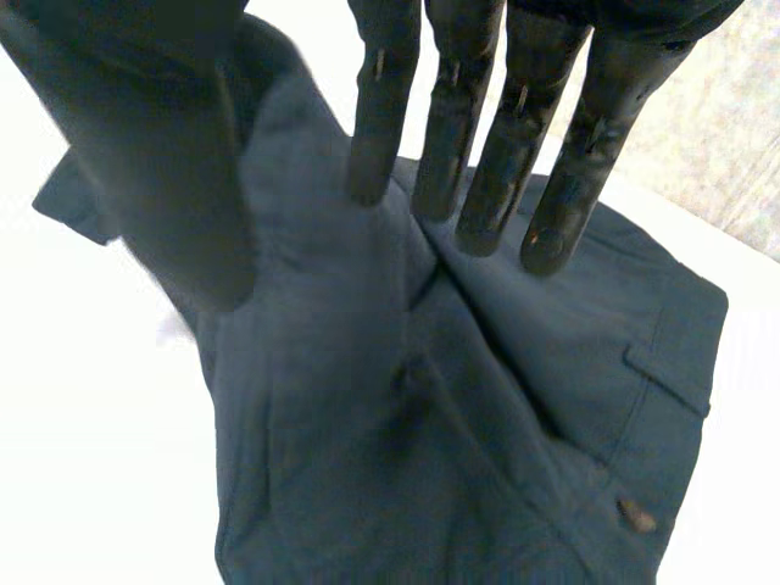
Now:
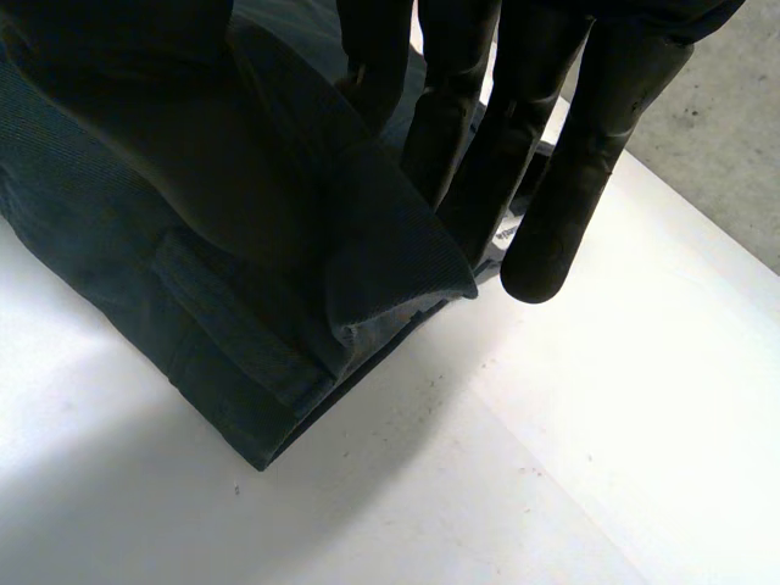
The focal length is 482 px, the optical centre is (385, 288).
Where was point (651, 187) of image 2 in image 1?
out of view
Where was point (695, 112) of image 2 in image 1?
out of view
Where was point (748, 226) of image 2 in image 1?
out of view
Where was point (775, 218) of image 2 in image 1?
out of view
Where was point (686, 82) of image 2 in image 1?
out of view
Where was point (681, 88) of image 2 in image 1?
out of view
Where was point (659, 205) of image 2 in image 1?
out of view
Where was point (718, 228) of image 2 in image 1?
out of view
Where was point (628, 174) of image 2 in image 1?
out of view
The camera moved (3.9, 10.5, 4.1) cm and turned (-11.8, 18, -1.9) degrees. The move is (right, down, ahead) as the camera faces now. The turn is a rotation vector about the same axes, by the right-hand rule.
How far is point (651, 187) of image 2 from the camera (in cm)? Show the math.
Same point in image 1: out of view, so can't triangulate
Depth by eye ≈ 56.2 cm
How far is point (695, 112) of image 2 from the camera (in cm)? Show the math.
Same point in image 1: out of view, so can't triangulate
Depth by eye ≈ 56.5 cm
